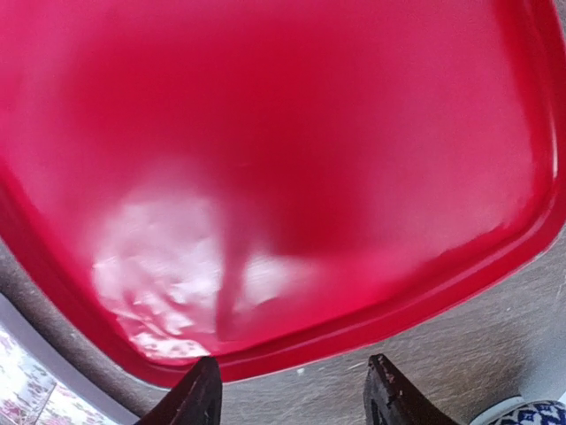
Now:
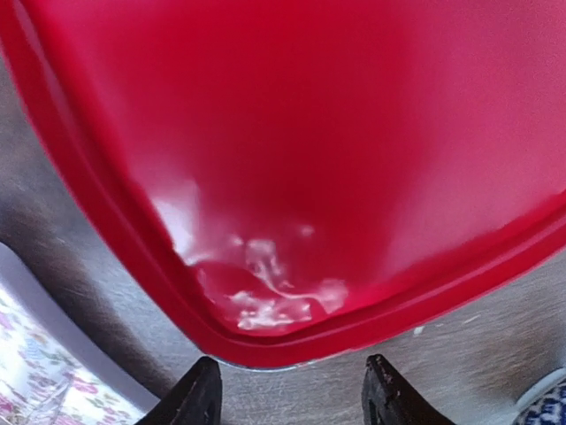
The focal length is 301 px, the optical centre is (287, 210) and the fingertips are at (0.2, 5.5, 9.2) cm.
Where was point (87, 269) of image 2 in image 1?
[52, 311]
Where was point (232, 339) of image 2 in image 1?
[155, 366]
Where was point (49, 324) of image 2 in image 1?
[33, 350]
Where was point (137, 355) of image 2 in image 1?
[96, 371]
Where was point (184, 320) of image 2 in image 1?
[116, 353]
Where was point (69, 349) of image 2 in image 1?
[45, 365]
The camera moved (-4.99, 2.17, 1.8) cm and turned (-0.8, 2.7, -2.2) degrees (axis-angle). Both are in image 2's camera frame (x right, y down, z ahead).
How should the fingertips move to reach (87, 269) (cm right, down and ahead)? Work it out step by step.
Match in image 1: (52, 311)
Lens distortion: too large to triangulate
Depth by eye: about 8.0 cm
Right of the camera: about -6.3 cm
Down from the camera: about 1.9 cm
From the fingertips = (right, down, depth) - fingertips = (-6.3, 1.9, 8.0) - (0.2, 5.5, 9.2) = (-6.5, -3.6, -1.2) cm
If I closed now, would that point be between the fingertips? no
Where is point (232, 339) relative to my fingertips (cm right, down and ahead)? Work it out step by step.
Match in image 1: (155, 366)
Lens distortion: too large to triangulate
Depth by eye: about 8.8 cm
Right of the camera: about -1.8 cm
Down from the camera: about 4.1 cm
From the fingertips = (right, down, depth) - fingertips = (-1.8, 4.1, 8.8) - (0.2, 5.5, 9.2) = (-2.0, -1.4, -0.4) cm
If I closed now, would that point be between the fingertips? maybe
